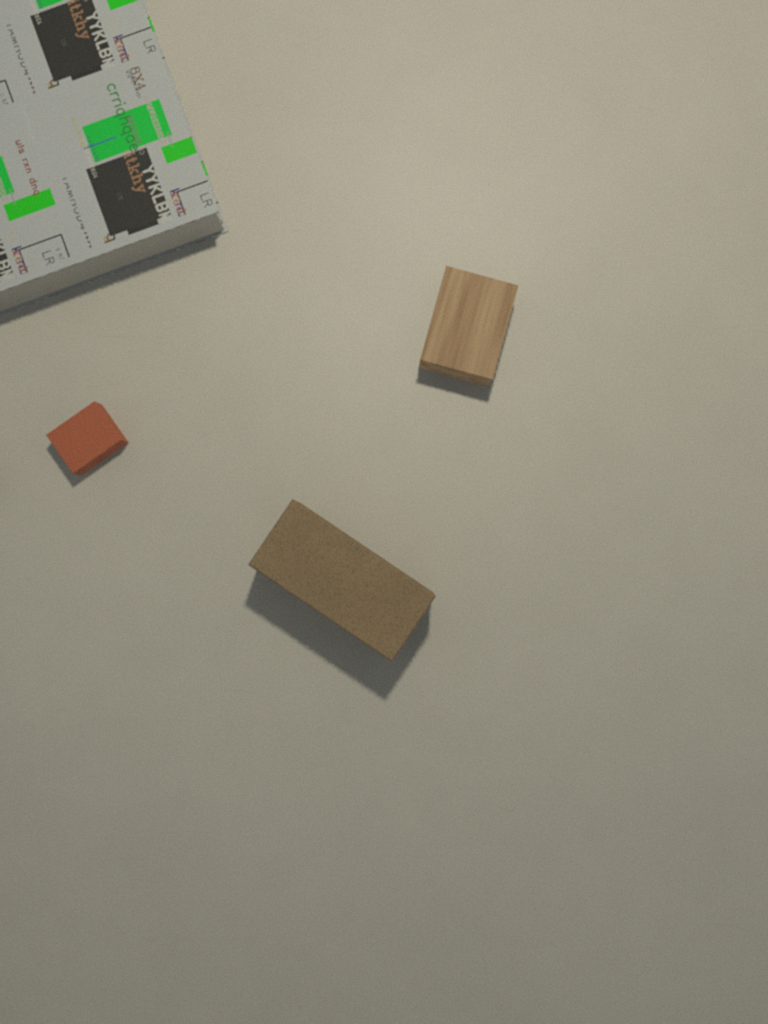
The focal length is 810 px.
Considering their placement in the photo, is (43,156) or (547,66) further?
(547,66)

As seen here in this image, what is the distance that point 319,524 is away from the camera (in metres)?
0.387

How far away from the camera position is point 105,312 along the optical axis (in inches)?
16.82

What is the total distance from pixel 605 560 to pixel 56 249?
318 millimetres

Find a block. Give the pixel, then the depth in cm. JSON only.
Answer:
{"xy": [87, 438], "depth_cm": 41.2}

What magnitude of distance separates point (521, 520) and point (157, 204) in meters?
0.242

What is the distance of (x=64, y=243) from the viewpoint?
1.318 feet

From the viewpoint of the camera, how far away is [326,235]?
0.429 meters

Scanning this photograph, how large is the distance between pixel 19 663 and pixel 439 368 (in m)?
0.265

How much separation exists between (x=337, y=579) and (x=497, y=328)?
0.149m

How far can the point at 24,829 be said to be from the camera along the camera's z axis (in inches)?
16.45

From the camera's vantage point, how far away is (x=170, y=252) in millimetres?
428

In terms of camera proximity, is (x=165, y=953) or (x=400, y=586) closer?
(x=400, y=586)

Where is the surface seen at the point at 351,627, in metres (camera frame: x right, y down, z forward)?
(-0.015, 0.055, 0.385)

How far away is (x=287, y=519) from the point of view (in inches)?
15.24

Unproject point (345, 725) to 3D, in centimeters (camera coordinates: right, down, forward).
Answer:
(-2.0, 11.0, 41.9)

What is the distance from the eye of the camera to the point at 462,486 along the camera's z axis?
0.424 meters
